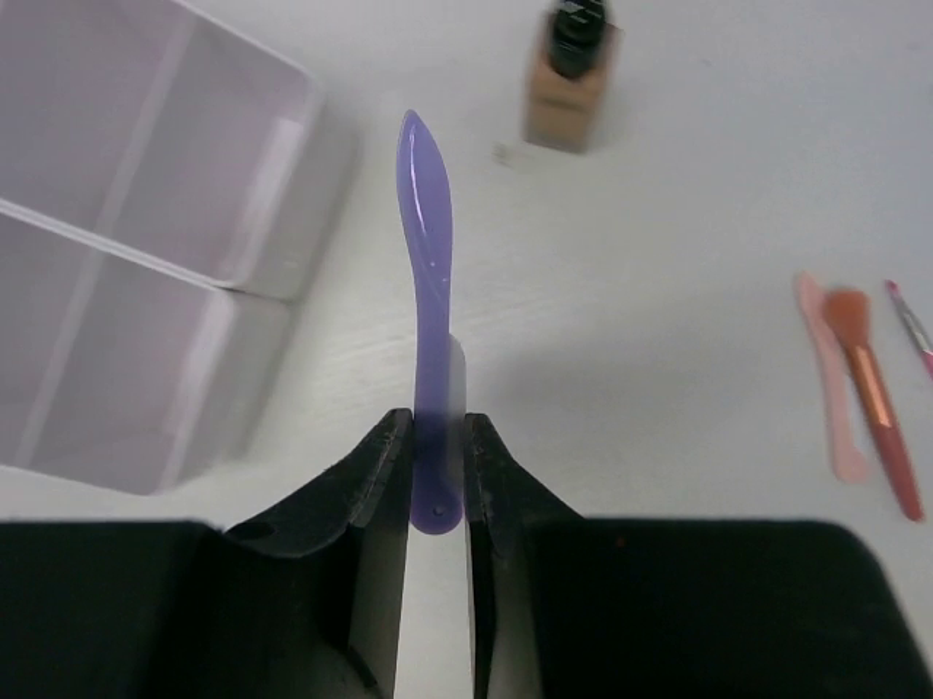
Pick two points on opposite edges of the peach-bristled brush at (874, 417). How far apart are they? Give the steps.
Physical size ≈ 10.5 cm
Edges: (842, 290), (895, 496)
Size in pixels = sqrt((895 - 842)^2 + (496 - 290)^2) = 213 px
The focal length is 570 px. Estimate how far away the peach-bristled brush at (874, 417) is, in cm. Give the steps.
Distance from the camera = focal length * physical size / size in pixels = 570 * 10.5 / 213 = 28.1 cm
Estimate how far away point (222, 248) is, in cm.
30.0
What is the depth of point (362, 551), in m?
0.07
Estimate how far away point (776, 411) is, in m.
0.28
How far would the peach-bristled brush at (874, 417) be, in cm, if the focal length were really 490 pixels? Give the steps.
Distance from the camera = focal length * physical size / size in pixels = 490 * 10.5 / 213 = 24.2 cm
